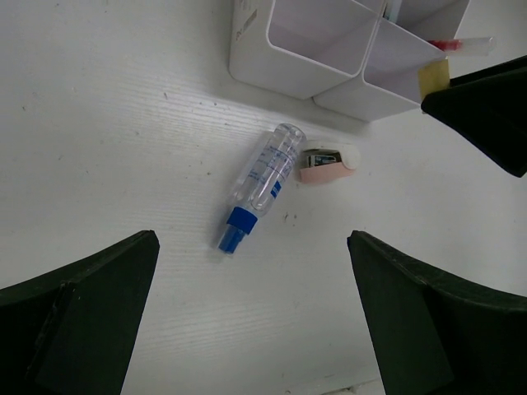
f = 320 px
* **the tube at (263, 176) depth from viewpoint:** 27.5 centimetres
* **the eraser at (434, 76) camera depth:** 22.2 centimetres
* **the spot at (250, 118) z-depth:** 30.2 centimetres
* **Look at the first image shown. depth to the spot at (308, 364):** 32.4 centimetres
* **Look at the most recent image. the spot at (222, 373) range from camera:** 27.8 centimetres
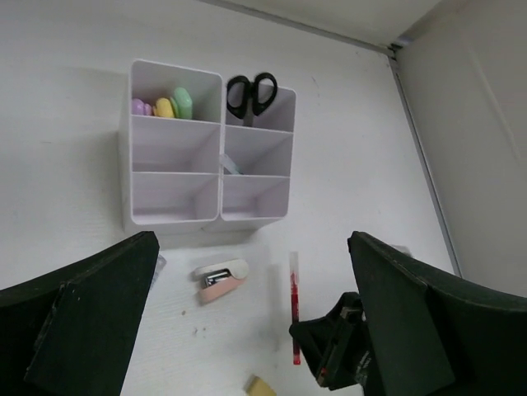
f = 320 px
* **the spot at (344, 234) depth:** 54.7 centimetres
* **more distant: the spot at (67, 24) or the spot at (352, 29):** the spot at (352, 29)
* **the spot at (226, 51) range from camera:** 53.4 centimetres
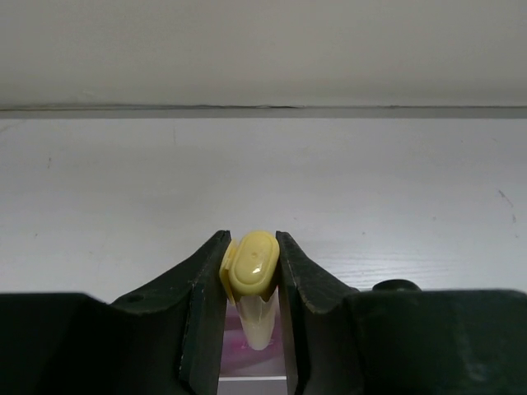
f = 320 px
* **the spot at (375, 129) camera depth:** 41.7 centimetres
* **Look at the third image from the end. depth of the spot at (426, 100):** 23.1 centimetres
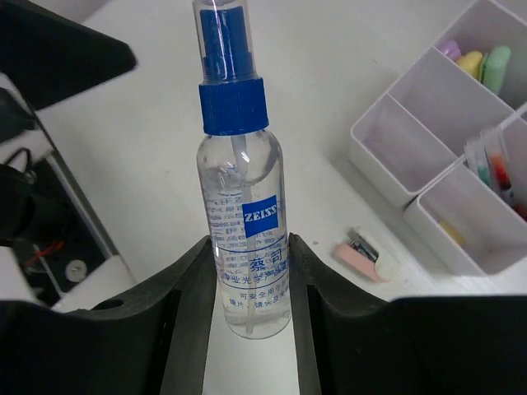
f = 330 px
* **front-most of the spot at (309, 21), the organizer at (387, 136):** the organizer at (387, 136)
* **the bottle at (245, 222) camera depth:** 12.0 centimetres
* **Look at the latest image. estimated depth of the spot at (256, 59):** 46.0 centimetres
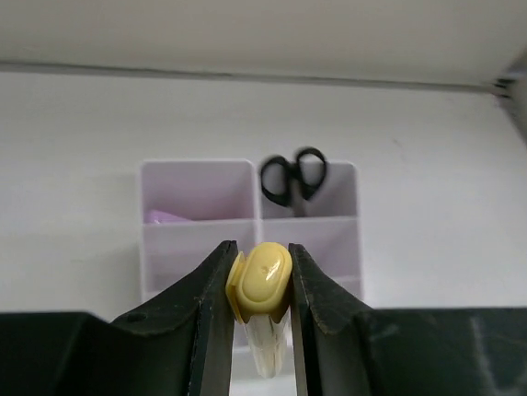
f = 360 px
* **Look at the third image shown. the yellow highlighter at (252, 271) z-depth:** 11.1 centimetres
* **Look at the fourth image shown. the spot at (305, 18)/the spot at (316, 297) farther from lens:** the spot at (305, 18)
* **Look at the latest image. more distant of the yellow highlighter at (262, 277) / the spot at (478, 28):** the spot at (478, 28)
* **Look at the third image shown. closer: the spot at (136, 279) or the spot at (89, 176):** the spot at (136, 279)
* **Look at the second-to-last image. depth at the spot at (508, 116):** 27.1 centimetres
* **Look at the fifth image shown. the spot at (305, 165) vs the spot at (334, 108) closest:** the spot at (305, 165)
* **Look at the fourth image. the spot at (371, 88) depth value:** 41.7 centimetres
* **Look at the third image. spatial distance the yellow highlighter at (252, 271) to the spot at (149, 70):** 35.8 centimetres
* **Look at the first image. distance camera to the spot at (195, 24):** 27.9 centimetres
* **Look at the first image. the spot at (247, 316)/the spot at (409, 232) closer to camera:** the spot at (247, 316)
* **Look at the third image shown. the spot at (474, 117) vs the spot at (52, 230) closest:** the spot at (52, 230)
